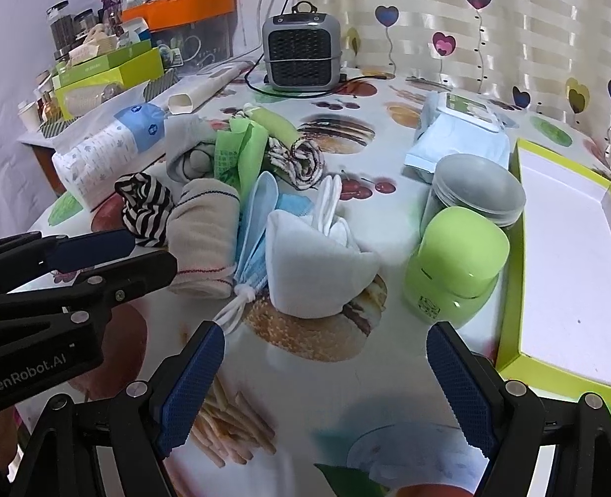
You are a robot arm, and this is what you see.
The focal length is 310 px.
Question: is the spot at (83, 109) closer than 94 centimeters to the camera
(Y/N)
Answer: Y

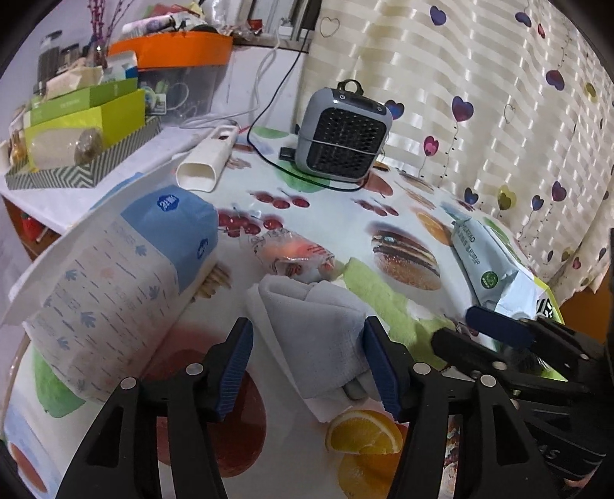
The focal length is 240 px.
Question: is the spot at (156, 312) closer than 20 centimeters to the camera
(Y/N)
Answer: Y

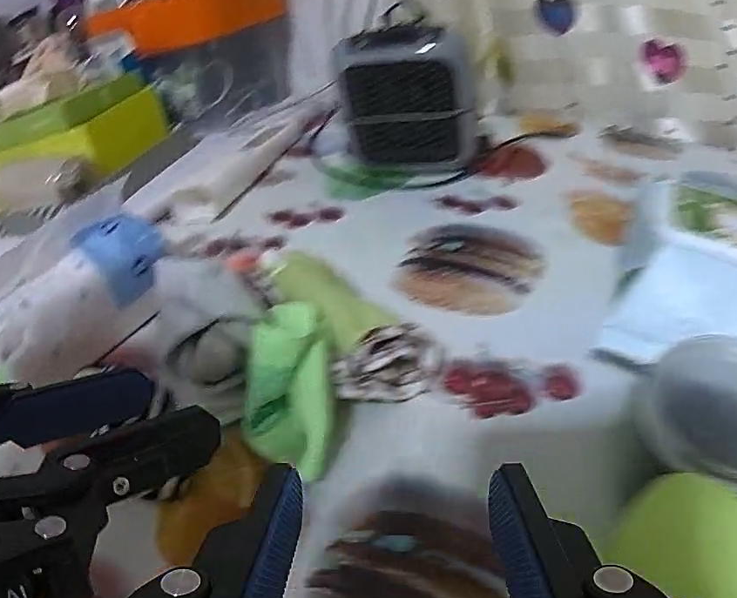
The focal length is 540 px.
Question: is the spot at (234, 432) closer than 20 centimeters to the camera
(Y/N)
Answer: N

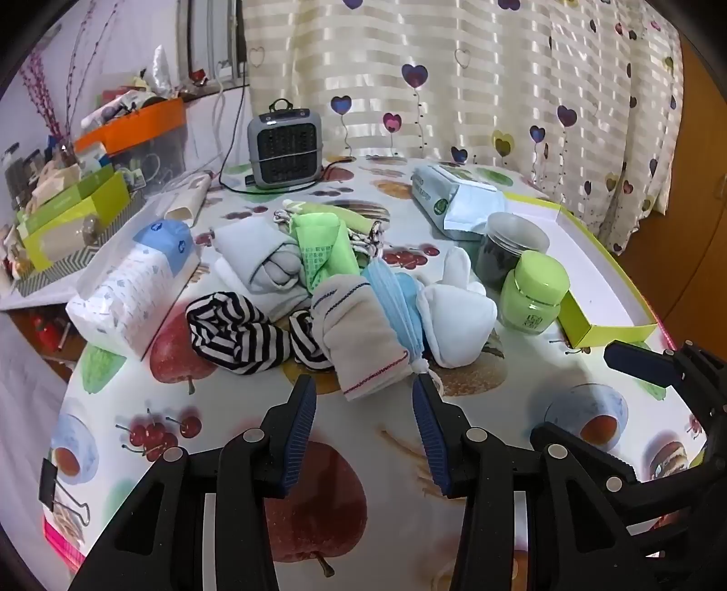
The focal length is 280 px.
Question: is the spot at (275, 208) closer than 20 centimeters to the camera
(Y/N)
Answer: N

